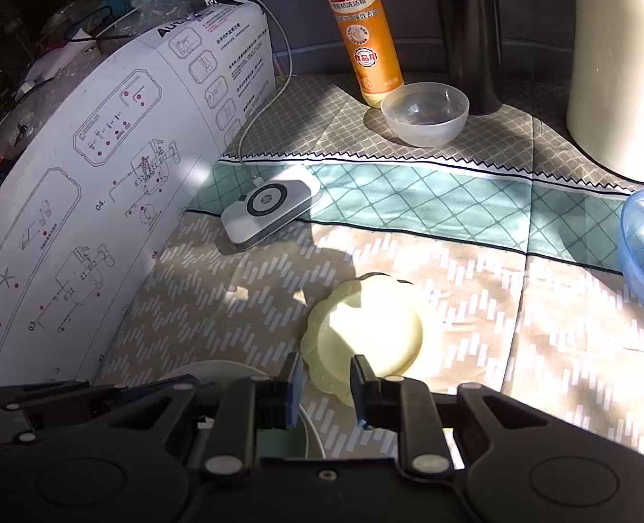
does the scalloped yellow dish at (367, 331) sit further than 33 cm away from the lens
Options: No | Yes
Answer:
No
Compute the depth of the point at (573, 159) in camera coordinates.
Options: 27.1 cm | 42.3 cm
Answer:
27.1 cm
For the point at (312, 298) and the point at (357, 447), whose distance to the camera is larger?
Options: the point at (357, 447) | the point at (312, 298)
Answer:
the point at (312, 298)
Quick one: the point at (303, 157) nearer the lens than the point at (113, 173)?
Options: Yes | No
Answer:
No
